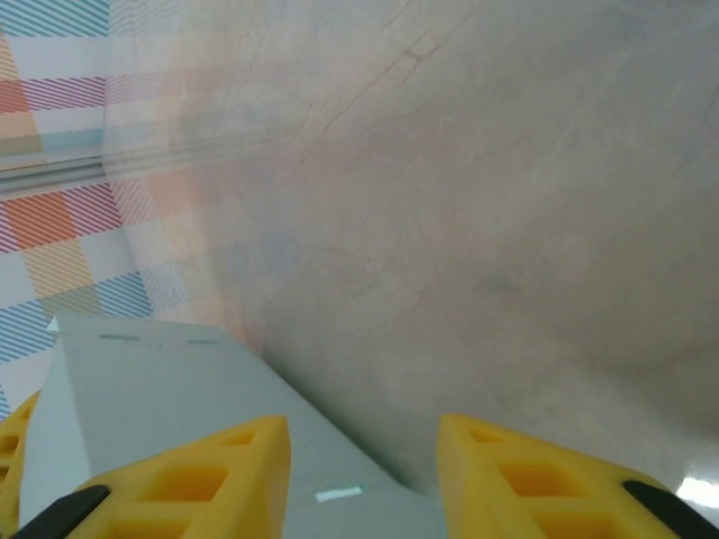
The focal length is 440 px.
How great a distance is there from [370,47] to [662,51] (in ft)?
0.244

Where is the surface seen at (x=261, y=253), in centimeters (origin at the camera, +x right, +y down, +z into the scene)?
(-5.1, -1.0, 24.1)

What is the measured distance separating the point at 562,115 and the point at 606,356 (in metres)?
0.050

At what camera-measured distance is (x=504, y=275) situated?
4.23 inches

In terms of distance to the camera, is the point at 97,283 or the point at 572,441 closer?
the point at 572,441

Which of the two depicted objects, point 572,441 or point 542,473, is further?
point 572,441

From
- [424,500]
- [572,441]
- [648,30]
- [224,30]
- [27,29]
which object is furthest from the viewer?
[27,29]

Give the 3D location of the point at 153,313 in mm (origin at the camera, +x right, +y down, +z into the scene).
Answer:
(-361, 77, 789)

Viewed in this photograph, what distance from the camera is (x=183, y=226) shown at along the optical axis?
38.0cm

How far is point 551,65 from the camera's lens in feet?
0.271

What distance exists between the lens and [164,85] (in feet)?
0.982

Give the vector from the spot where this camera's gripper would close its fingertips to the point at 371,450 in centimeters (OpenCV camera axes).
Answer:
(0.6, 4.7, 10.9)

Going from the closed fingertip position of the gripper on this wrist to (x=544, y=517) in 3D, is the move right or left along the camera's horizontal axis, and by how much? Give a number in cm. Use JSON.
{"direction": "right", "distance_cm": 2.3}

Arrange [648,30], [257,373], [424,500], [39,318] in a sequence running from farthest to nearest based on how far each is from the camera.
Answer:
[39,318], [257,373], [424,500], [648,30]

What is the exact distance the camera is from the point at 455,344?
0.426 feet

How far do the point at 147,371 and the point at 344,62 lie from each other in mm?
165

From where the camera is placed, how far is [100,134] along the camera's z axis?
0.682 metres

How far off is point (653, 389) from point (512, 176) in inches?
2.01

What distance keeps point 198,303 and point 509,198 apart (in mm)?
377

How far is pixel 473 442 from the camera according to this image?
75mm

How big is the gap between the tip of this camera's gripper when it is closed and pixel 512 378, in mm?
46

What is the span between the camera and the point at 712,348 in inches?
2.94

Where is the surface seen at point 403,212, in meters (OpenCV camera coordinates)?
(0.015, -0.017, 0.132)

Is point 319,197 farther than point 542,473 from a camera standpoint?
Yes

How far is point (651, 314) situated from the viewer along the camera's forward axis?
0.267 ft

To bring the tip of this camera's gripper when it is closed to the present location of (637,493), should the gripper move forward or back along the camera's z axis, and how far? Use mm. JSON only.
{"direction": "back", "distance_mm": 33}

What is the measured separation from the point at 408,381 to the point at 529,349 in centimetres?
5.8
